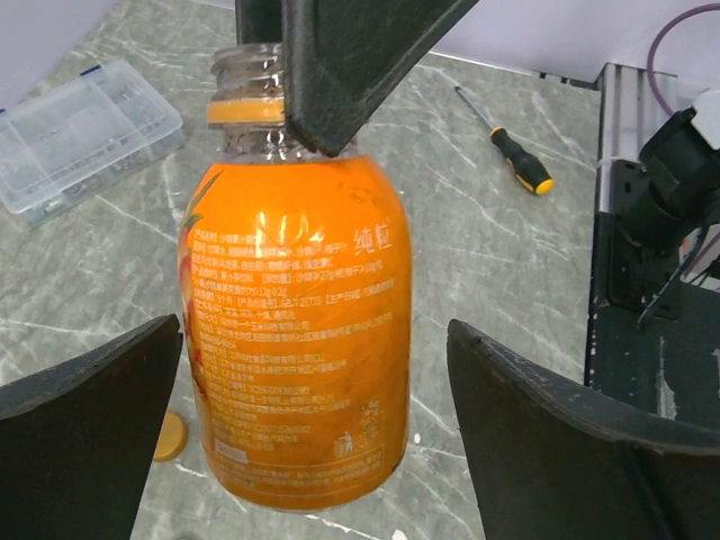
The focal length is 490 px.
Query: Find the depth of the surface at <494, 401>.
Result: Roughly 0.109 m.
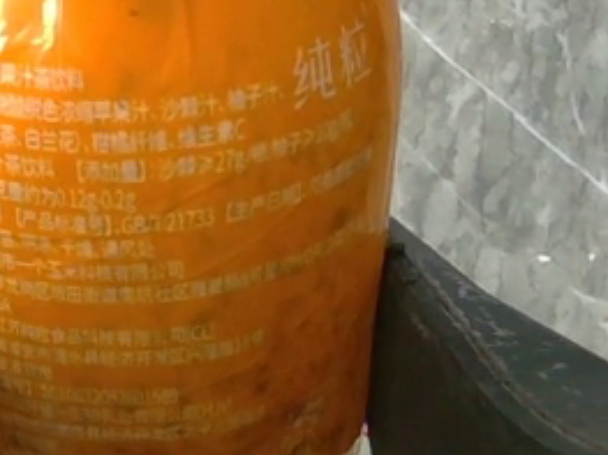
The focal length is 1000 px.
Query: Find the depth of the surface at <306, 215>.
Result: Roughly 0.102 m.
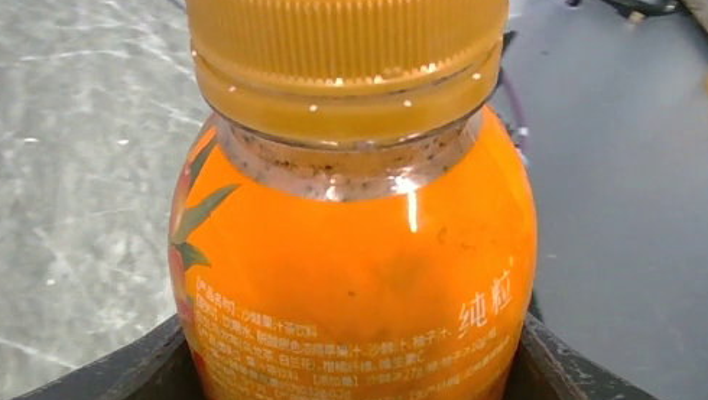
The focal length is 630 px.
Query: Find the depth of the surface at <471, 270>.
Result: Roughly 0.086 m.
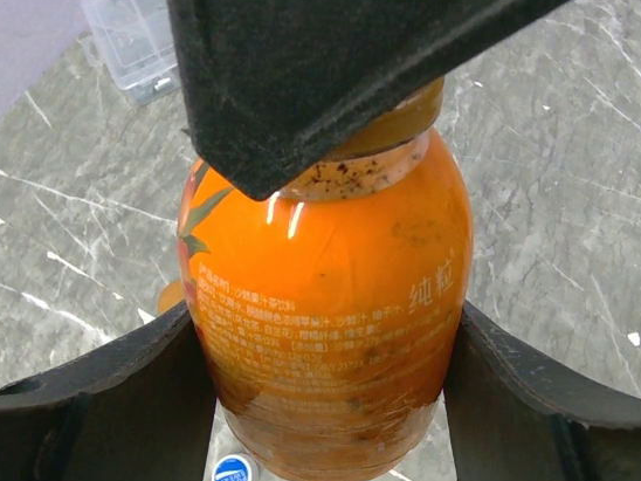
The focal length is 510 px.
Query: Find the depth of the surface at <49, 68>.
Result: Roughly 0.570 m.
